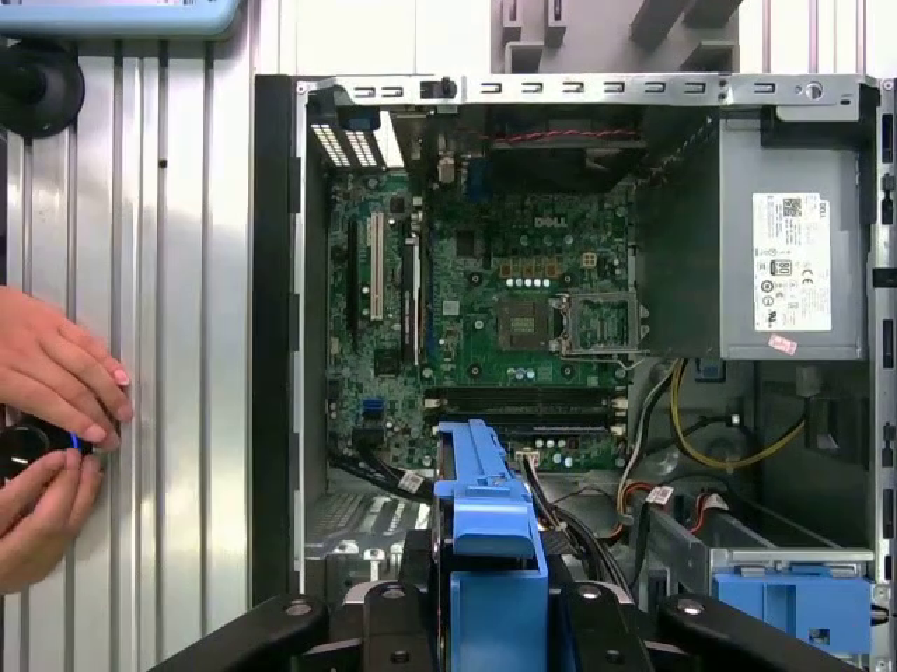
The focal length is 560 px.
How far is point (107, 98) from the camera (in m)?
0.482
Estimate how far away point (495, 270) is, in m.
0.455
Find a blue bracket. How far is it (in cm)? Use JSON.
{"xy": [499, 605], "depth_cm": 12.0}
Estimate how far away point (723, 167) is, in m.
0.312
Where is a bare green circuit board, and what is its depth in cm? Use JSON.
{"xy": [509, 252], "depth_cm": 45.4}
